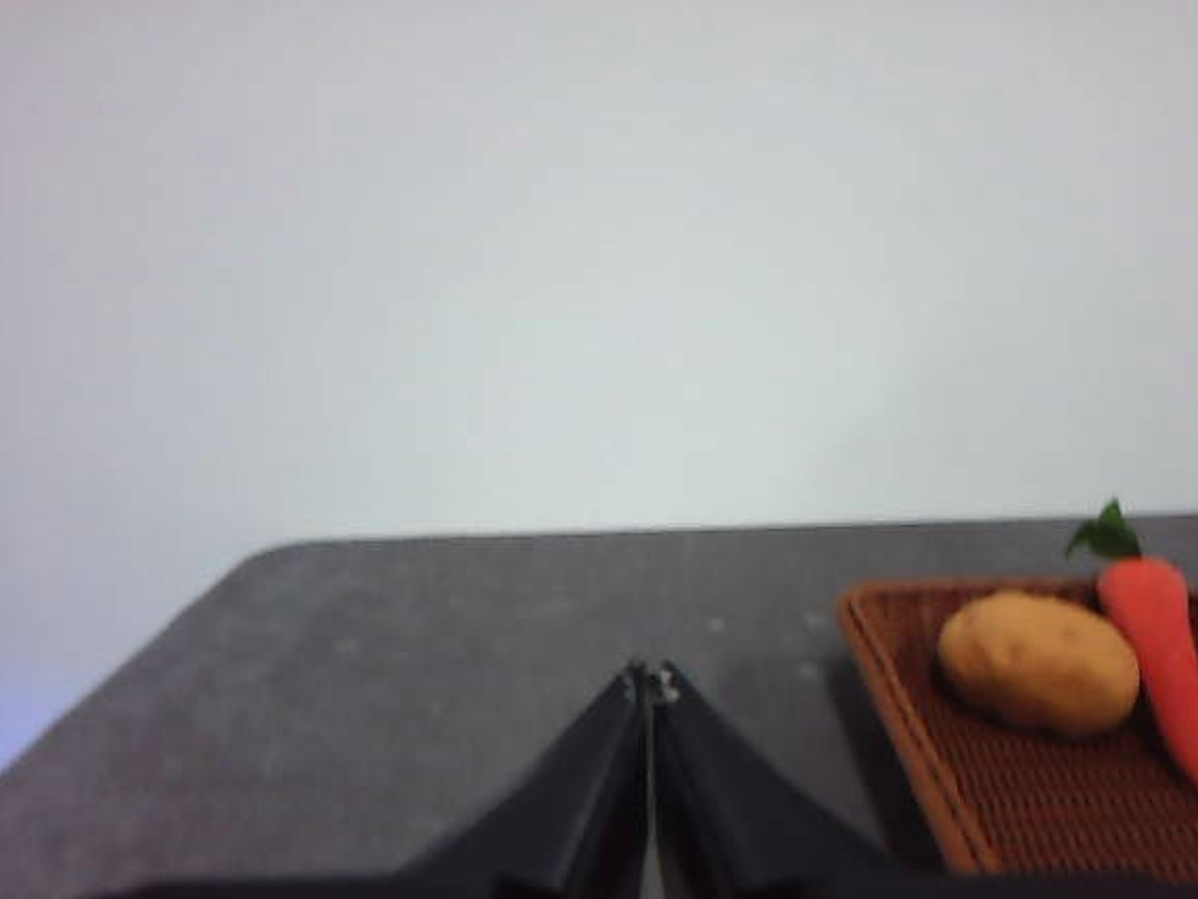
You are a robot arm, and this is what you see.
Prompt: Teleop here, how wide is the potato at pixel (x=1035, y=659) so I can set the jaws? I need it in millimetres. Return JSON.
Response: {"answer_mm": 62}

